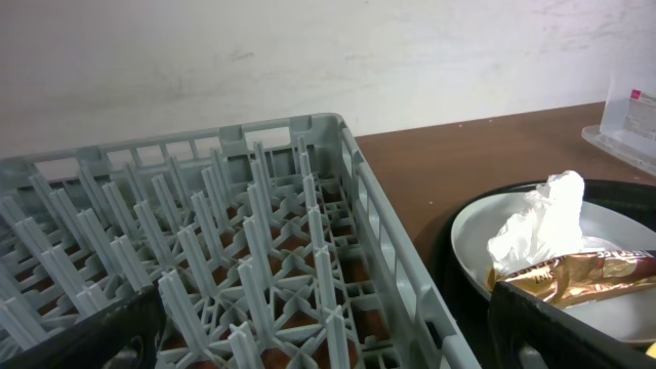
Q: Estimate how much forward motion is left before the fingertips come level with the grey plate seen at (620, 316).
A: ~118mm
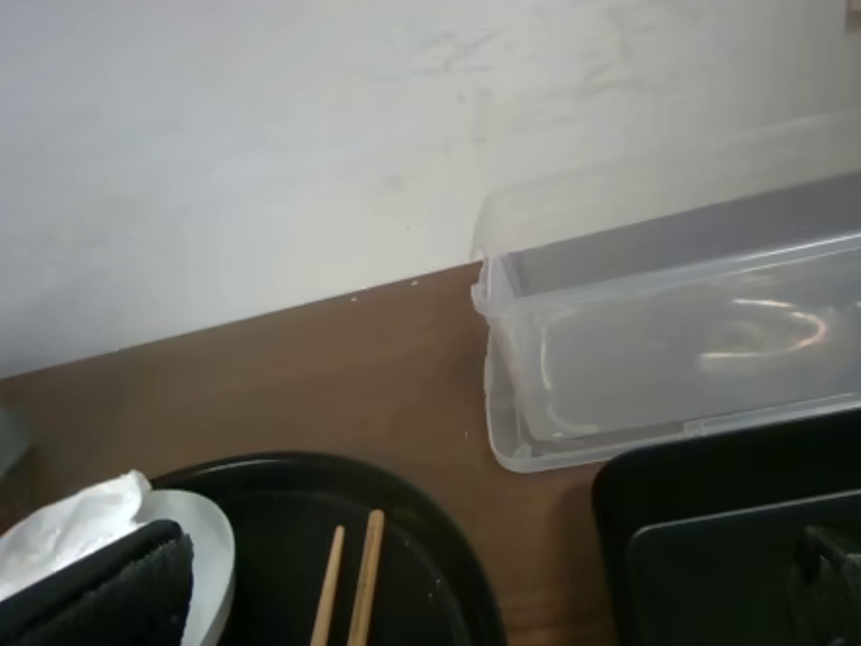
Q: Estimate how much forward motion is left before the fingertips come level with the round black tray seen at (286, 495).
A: ~231mm
